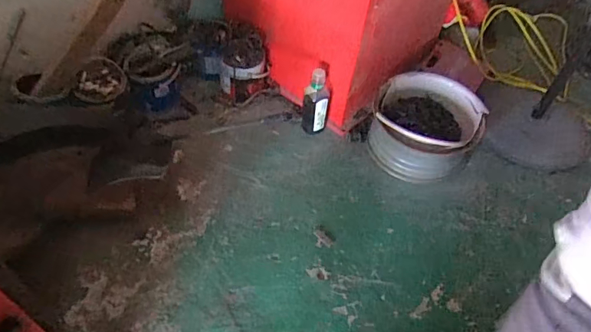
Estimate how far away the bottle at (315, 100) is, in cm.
147.4
